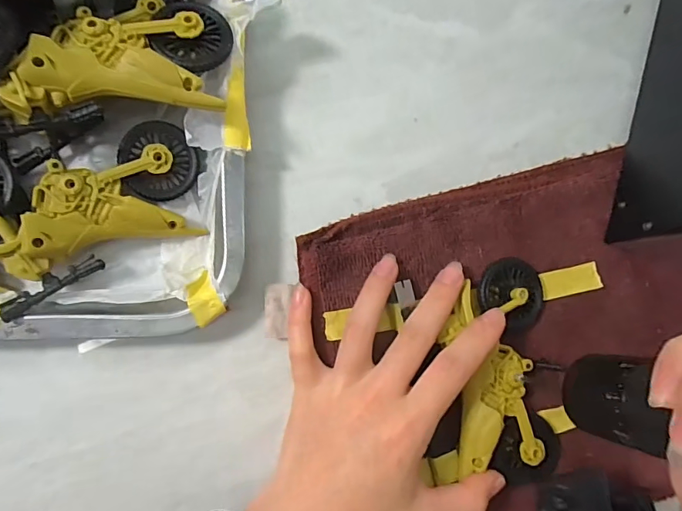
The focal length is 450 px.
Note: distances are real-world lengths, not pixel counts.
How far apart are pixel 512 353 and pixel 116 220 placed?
0.22m

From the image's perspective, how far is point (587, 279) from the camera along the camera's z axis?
269mm

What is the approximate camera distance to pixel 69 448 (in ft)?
0.74

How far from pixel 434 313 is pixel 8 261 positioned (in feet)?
0.67

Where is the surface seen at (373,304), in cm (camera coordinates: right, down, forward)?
(1.6, 2.5, 23.2)

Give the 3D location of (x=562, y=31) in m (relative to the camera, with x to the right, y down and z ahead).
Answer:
(0.133, -0.135, 0.290)

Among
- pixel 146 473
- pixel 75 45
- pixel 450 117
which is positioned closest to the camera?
pixel 75 45

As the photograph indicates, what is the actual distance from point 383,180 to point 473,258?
0.07m

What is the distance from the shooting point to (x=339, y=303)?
24.4 cm

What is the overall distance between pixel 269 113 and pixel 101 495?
0.23m

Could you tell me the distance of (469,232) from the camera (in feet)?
0.85

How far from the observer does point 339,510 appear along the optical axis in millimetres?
199

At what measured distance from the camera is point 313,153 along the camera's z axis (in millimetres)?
260

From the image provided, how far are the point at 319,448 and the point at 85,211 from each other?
0.16m

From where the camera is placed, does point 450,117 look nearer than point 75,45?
No

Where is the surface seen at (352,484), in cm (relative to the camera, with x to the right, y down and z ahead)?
(0.5, 10.4, 20.2)

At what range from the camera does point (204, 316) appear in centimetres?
21.8

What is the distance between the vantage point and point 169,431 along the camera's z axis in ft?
0.78

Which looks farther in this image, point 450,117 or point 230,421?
point 450,117

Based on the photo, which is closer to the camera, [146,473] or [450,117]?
[146,473]

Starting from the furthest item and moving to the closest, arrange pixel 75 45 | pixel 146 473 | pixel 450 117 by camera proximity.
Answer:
pixel 450 117, pixel 146 473, pixel 75 45

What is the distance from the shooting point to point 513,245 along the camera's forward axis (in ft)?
0.86

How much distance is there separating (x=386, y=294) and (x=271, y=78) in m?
0.14
